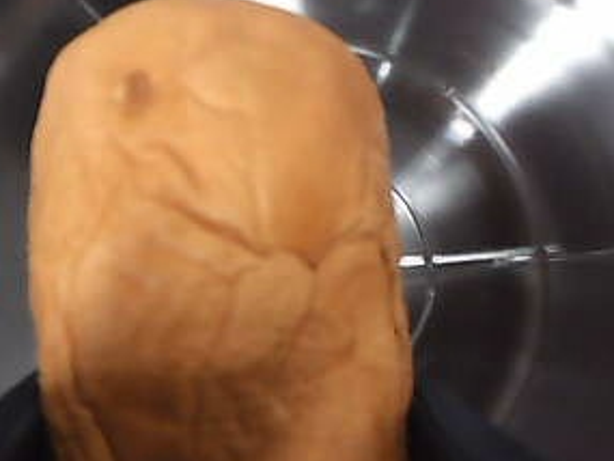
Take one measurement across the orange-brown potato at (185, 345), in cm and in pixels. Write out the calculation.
True size: about 4.3 cm
Edge pixels: (39, 356), (406, 329)
Apparent size = sqrt((406 - 39)^2 + (356 - 329)^2) = 368 px
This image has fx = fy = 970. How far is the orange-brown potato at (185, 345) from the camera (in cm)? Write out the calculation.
Distance from the camera = focal length * true size / apparent size = 970 * 4.3 / 368 = 11.3 cm
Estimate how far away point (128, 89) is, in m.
0.115
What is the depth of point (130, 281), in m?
0.108
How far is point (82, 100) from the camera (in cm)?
11.7
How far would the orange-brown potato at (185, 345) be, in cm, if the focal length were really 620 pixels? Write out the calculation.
Distance from the camera = focal length * true size / apparent size = 620 * 4.3 / 368 = 7.2 cm
